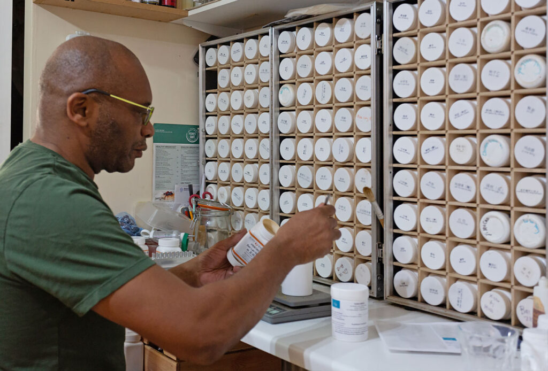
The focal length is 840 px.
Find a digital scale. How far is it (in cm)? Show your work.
Position in the image: (298, 307)
Edges: (263, 316), (330, 302)
Size in the image = √((330 − 263)² + (316 − 302)²) = 68 px
True size ≈ 15.0 cm
Distance = focal length × true size ÷ size in the image = 840 × 15.0 ÷ 68 = 185.3 cm
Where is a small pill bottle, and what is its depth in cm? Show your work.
Position in the image: (252, 242)
Edges: (230, 263), (274, 222)
Size in the image = √((274 − 230)² + (263 − 222)²) = 60 px
True size ≈ 12.6 cm
Distance = focal length × true size ÷ size in the image = 840 × 12.6 ÷ 60 = 176.4 cm
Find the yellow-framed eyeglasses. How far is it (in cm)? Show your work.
Position in the image: (126, 100)
Edges: (81, 91), (152, 115)
Size in the image = √((152 − 81)² + (115 − 91)²) = 75 px
True size ≈ 14.1 cm
Distance = focal length × true size ÷ size in the image = 840 × 14.1 ÷ 75 = 157.9 cm
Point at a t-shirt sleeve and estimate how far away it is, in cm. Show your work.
Position in the image: (69, 245)
Edges: (14, 204), (123, 284)
Size in the image = √((123 − 14)² + (284 − 204)²) = 135 px
True size ≈ 21.6 cm
Distance = focal length × true size ÷ size in the image = 840 × 21.6 ÷ 135 = 134.4 cm
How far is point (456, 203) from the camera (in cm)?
175.5
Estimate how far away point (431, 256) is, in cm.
180.7
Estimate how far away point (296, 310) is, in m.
1.790
